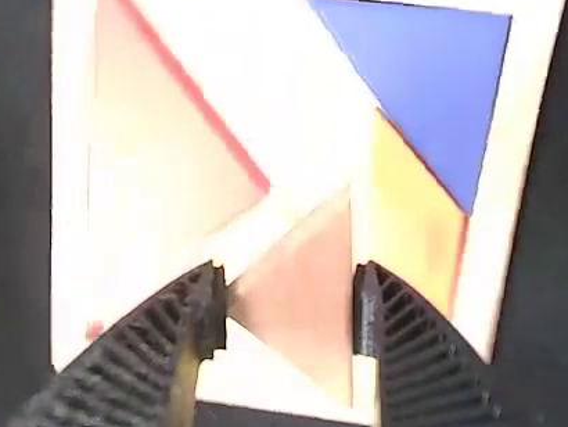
How much distance separates the camera from the surface at (294, 117)? Answer in inches. No need to be exact.
6
How far does the camera sit from the surface at (499, 286)? Answer in inches. No need to be exact.
6
Depth estimate for the surface at (54, 71), please. Answer in inches. No need to be exact.
6
Of the surface at (140, 178) and the surface at (402, 355), which is a longer way from the camera?
surface at (140, 178)
the depth at the surface at (417, 308)? Answer in inches. No need to be exact.
5
